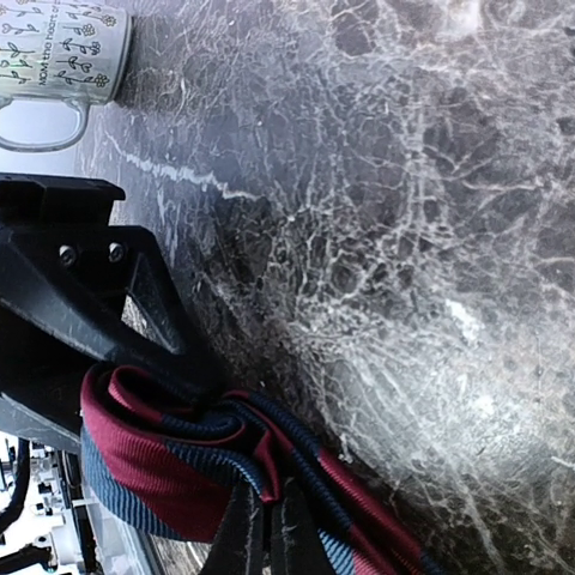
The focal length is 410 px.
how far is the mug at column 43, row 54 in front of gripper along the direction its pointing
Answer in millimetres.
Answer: around 216 millimetres
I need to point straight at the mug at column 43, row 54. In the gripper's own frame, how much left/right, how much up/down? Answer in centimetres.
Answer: 15.9 centimetres to the left and 13.8 centimetres up
